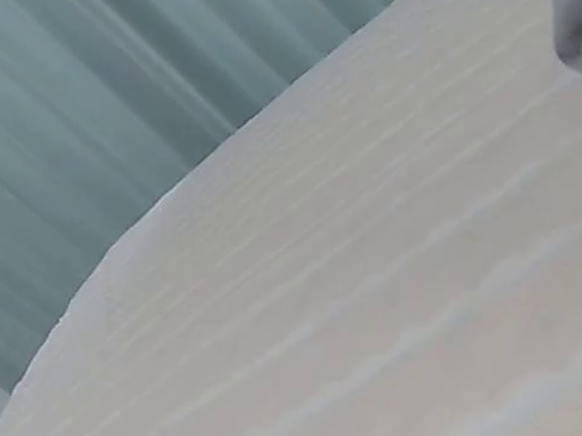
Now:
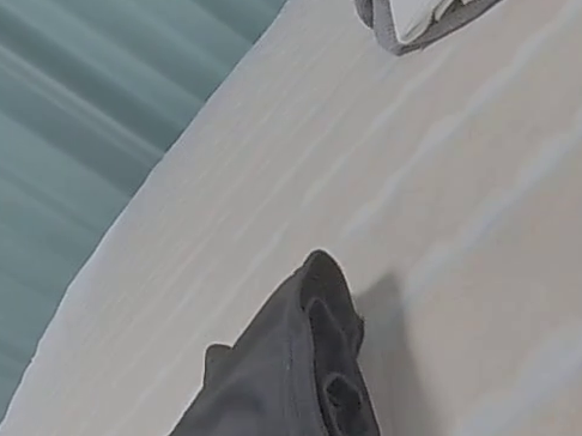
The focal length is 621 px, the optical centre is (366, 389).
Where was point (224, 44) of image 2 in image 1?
[321, 28]
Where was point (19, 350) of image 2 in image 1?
[46, 300]
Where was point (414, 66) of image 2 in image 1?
out of view
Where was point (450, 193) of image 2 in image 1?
out of view
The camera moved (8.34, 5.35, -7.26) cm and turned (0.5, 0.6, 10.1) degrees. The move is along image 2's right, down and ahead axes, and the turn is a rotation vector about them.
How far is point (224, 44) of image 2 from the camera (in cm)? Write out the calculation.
In image 1: (321, 28)
Lens distortion: too large to triangulate
Depth by eye ≈ 145.3 cm
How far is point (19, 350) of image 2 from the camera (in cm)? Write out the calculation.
In image 1: (46, 300)
Lens distortion: too large to triangulate
Depth by eye ≈ 214.2 cm
